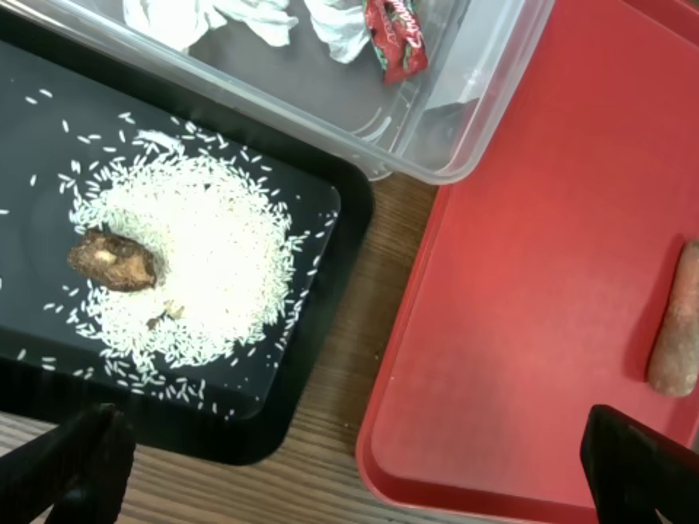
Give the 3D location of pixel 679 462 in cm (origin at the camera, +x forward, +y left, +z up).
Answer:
(6.8, -4.9, -2.9)

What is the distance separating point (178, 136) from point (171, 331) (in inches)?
4.57

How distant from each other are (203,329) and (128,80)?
147 millimetres

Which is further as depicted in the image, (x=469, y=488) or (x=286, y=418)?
(x=469, y=488)

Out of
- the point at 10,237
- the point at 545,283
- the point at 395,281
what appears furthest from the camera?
the point at 545,283

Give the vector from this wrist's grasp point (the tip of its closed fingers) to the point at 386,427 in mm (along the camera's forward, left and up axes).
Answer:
(241, -26, -84)

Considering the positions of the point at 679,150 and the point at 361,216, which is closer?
the point at 361,216

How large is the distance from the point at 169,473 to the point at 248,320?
113 mm

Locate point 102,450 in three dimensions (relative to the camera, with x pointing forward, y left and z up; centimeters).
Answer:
(8.6, 4.5, -3.5)

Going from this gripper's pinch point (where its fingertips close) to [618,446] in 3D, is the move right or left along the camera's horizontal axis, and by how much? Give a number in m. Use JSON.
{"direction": "right", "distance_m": 0.047}

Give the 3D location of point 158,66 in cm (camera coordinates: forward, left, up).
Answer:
(22.7, 9.2, 9.4)

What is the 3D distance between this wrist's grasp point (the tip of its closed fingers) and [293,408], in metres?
0.21

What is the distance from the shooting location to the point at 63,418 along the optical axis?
0.25 metres

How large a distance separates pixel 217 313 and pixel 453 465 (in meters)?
0.21

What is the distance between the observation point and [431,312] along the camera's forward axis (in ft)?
1.09

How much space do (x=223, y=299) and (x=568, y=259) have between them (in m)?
0.25

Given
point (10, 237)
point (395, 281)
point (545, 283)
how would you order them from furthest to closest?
point (545, 283) → point (395, 281) → point (10, 237)

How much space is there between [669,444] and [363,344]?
0.26m

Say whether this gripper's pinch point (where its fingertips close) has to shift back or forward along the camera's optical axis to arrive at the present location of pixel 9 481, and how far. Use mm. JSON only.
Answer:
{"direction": "back", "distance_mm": 30}

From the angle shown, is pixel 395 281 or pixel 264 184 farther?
pixel 395 281

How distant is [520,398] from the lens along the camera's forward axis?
36.2cm

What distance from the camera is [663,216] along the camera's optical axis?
0.37 m

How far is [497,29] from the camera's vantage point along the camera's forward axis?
232mm

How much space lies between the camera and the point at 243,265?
11.54 inches

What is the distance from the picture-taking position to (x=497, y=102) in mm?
215

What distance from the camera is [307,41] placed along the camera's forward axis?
280mm

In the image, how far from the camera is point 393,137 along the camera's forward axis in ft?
0.99
